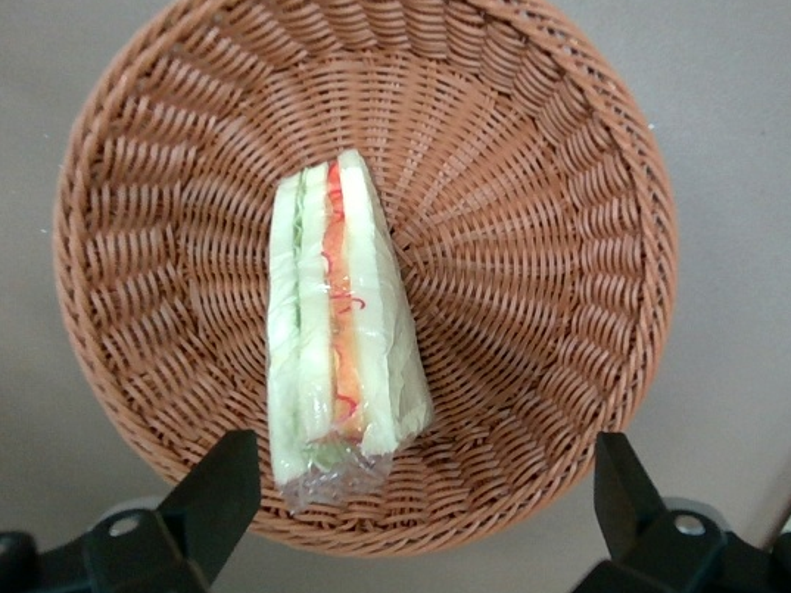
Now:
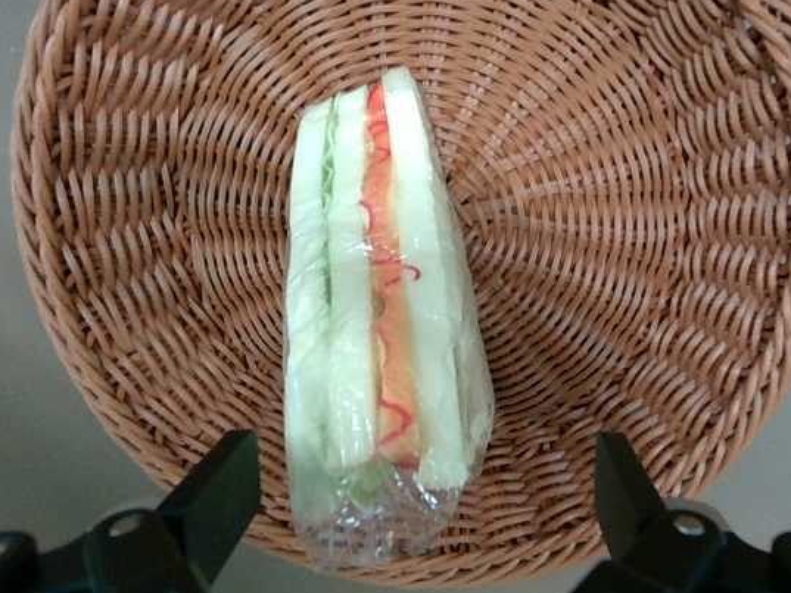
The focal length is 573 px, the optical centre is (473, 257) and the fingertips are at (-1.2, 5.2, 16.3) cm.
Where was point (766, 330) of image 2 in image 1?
[632, 340]
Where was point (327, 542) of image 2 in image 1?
[298, 493]
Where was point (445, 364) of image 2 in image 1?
[380, 367]
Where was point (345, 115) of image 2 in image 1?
[311, 186]
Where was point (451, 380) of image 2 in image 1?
[385, 378]
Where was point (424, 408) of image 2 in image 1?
[365, 397]
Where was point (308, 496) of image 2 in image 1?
[286, 462]
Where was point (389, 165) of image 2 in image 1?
[343, 225]
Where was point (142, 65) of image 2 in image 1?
[153, 150]
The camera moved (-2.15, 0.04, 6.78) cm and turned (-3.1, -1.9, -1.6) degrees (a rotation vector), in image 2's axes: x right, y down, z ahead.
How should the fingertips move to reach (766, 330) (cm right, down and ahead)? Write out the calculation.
Same point in image 1: (632, 340)
Lens distortion: small
Without the rotation = (632, 340) rotated by (3.1, 1.9, 1.6) degrees = (650, 314)
Disparity in x = 650 - 766 = -116 px
Pixels from centre = 650 - 473 = 177 px
Depth = (focal length × move right - pixels from centre × move ahead) / disparity = (573 × (-2.15) - 177 × 6.78) / (-116) = (-1231.95 - 1200.06) / (-116) = -2432.01 / (-116) = 21.0 cm
Right of the camera = (x - centre x) × depth / focal length = (766 - 473) × 21.0 / 573 = 10.7 cm
Down from the camera = (y - centre y) × depth / focal length = (330 - 257) × 21.0 / 573 = 2.7 cm
From the fingertips = (right, down, depth) - fingertips = (10.7, 2.7, 21.0) - (-1.2, 5.2, 16.3) = (11.9, -2.5, 4.7) cm
Is that point where the fingertips would close? no
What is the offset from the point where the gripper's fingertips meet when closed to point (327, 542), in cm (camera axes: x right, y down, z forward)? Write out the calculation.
Same point in image 1: (298, 493)
Lens distortion: small
Without the rotation = (298, 493) rotated by (3.1, 1.9, 1.6) degrees = (316, 451)
Disparity in y = 451 - 542 = -91 px
Pixels from centre = 451 - 257 = 194 px
Depth = (focal length × move down - pixels from centre × move ahead) / disparity = (573 × 0.04 - 194 × 6.78) / (-91) = (22.92 - 1315.32) / (-91) = -1292.4 / (-91) = 14.2 cm
Right of the camera = (x - centre x) × depth / focal length = (327 - 473) × 14.2 / 573 = -3.6 cm
Down from the camera = (y - centre y) × depth / focal length = (542 - 257) × 14.2 / 573 = 7.1 cm
From the fingertips = (right, down, depth) - fingertips = (-3.6, 7.1, 14.2) - (-1.2, 5.2, 16.3) = (-2.4, 1.9, -2.1) cm
Is that point where the fingertips would close? maybe
